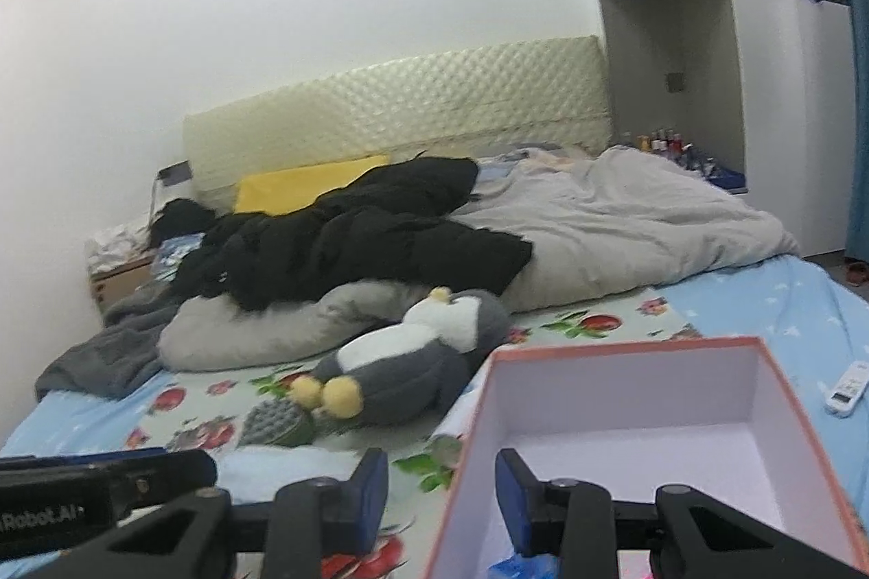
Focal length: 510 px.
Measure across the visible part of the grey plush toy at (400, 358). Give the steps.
True span: about 12.2 cm
Edge pixels: (382, 328), (430, 406)
Apparent span = sqrt((430 - 382)^2 + (406 - 328)^2) = 92 px
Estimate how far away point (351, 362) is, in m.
0.653
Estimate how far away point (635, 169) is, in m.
1.274
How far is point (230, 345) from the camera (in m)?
0.899
